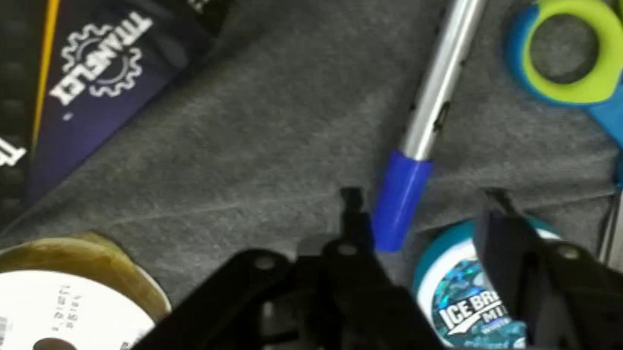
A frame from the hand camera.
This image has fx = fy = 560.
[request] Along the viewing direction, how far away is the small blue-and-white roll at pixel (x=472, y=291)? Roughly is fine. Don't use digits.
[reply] twenty-six centimetres
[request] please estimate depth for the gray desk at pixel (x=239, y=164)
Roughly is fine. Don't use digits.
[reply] twenty-four centimetres
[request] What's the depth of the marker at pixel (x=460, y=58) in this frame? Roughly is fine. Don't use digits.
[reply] twenty-one centimetres
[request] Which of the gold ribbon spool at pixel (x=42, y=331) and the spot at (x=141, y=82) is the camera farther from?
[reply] the gold ribbon spool at pixel (x=42, y=331)
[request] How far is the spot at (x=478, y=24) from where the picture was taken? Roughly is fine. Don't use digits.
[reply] twenty-one centimetres
